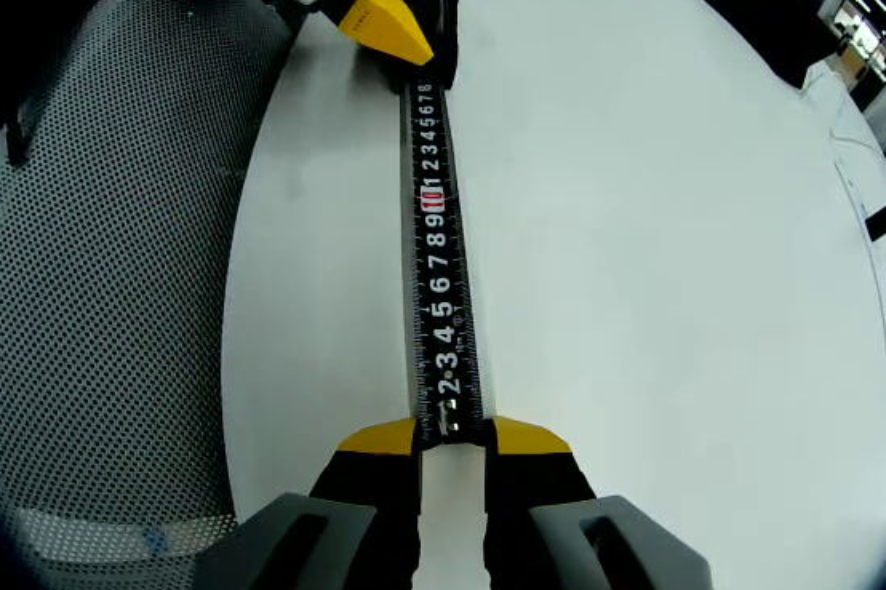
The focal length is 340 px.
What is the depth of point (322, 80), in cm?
19.9
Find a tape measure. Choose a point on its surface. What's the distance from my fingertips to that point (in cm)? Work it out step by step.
Where the fingertips would meet: pixel (464, 404), depth ~ 12.5 cm
Tape measure: pixel (448, 400), depth ~ 10.7 cm
Ahead = object depth - fingertip depth = 10.7 - 12.5 = -1.8 cm
Right of the fingertips ~ -0.6 cm
Down from the fingertips ~ -1.1 cm
Distance = sqrt(ahead**2 + right**2 + down**2) = sqrt((-1.8)**2 + (-0.6)**2 + (-1.1)**2) = 2.2 cm
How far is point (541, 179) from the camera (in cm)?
16.5
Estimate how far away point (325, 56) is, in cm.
21.1
